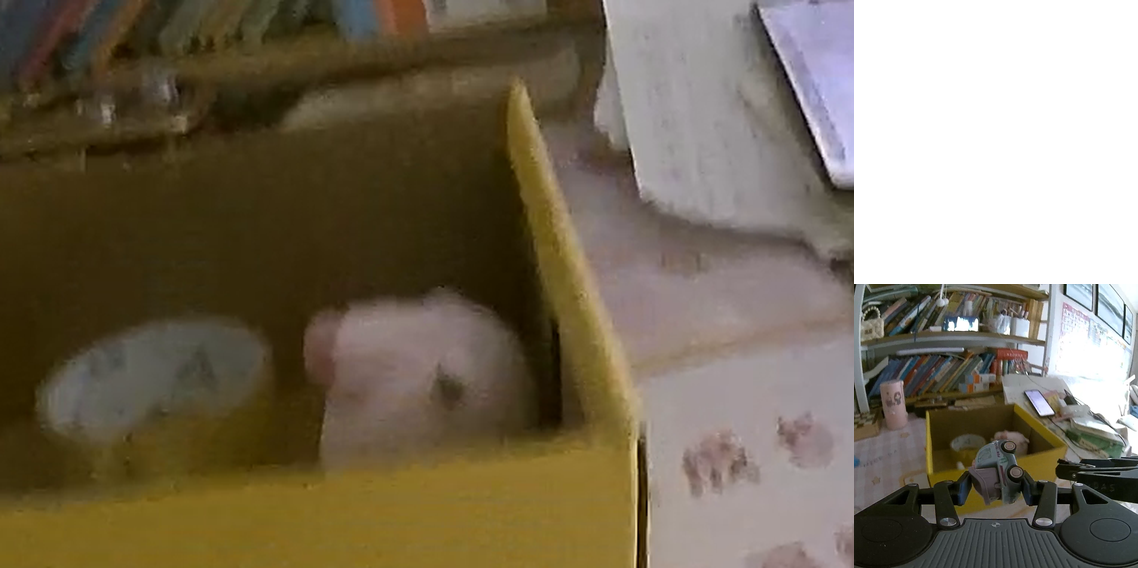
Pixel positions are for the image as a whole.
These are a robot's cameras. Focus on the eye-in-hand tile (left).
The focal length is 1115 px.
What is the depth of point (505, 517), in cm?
22.1
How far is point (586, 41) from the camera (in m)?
0.727
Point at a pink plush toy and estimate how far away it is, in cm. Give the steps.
Position in the image: (428, 370)
Edges: (318, 391), (526, 353)
Size in the image = sqrt((526 - 318)^2 + (391 - 353)^2) = 211 px
Actual size ≈ 6.3 cm
Depth = focal length * actual size / size in the image = 1115 * 6.3 / 211 = 33.3 cm
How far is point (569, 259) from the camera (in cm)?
27.3
